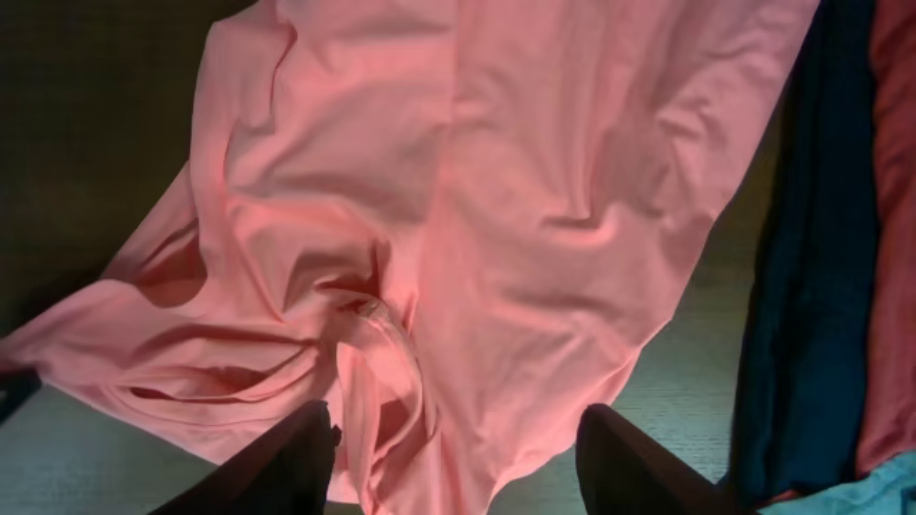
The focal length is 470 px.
(1) pointing at the red cloth at x=889, y=427: required horizontal and vertical move
Solution: right: 27.0 cm; down: 14.5 cm
(2) Along the gripper's pointing direction, would the red cloth at x=889, y=427 lie beyond a 6 cm advance? Reply YES or NO.
Solution: YES
